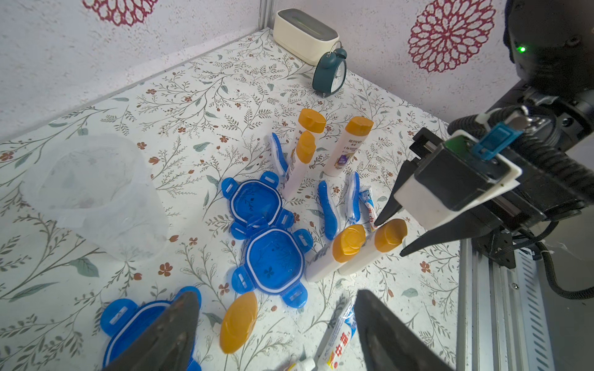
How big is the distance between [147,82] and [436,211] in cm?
54.7

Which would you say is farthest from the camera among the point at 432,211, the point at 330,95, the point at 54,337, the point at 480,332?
the point at 330,95

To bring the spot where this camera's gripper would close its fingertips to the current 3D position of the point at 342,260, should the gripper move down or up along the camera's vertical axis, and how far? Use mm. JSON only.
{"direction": "down", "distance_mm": 22}

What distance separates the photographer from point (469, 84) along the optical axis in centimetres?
56.6

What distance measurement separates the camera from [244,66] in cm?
56.0

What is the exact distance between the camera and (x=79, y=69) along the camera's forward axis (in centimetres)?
36.6

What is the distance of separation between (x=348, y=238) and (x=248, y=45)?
0.63m

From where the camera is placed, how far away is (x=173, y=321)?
0.07 meters

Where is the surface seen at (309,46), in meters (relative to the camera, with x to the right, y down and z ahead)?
(0.079, -0.380, 0.615)

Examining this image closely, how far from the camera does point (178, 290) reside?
0.841 ft

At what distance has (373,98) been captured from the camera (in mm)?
609

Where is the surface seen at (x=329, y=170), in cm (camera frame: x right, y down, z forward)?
(9.0, -2.4, 39.9)

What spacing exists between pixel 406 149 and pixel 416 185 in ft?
1.42

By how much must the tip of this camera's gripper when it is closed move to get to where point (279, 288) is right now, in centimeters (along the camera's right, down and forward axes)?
(-0.4, 8.0, 17.8)

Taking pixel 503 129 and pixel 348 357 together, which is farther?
pixel 348 357

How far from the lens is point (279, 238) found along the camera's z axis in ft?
1.02

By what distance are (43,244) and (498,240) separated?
698 mm

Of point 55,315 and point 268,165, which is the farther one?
point 268,165

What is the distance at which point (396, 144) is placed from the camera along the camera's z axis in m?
0.51

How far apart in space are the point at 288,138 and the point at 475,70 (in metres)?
0.54

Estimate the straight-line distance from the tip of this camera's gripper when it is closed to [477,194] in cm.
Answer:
11.5

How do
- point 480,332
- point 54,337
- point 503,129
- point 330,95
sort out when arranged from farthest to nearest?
point 330,95 → point 480,332 → point 54,337 → point 503,129

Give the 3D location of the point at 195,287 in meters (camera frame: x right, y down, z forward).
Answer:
(-0.109, 0.123, 0.262)

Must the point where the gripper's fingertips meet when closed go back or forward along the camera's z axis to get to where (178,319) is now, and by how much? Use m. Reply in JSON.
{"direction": "back", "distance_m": 0.020}

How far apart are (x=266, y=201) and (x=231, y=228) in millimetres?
68

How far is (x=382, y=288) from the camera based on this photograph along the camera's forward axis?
0.986 ft

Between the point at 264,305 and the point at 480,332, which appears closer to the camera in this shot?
the point at 264,305
